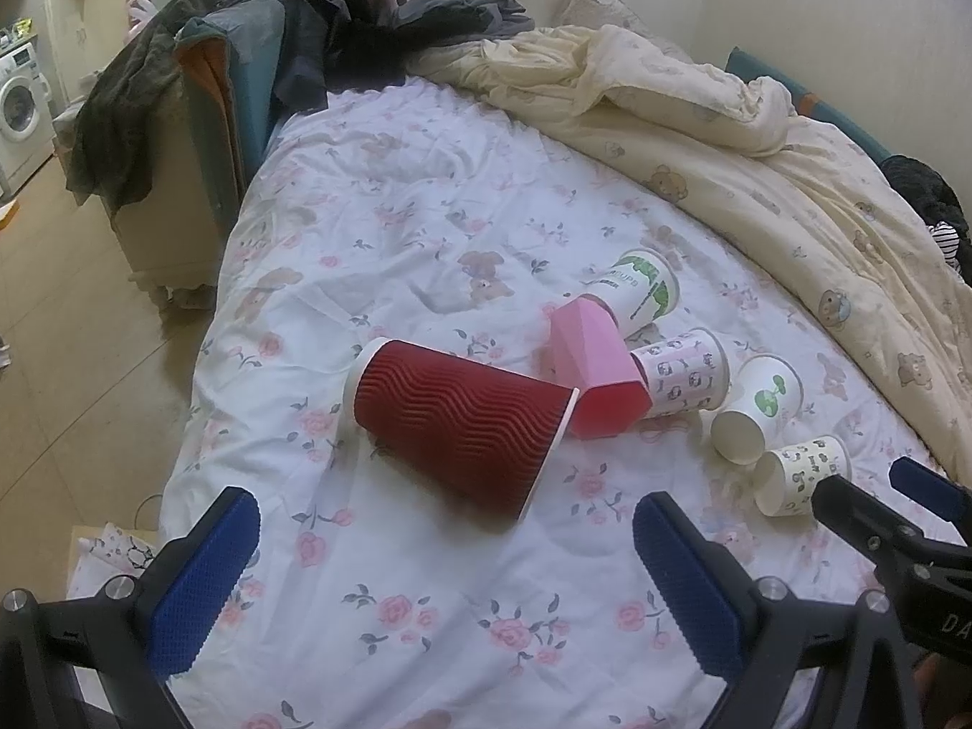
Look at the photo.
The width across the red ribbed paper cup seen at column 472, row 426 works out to 7.2 cm.
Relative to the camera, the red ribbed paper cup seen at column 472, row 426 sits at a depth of 23.3 cm.
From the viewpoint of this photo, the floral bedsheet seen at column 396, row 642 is 20.1 cm away.
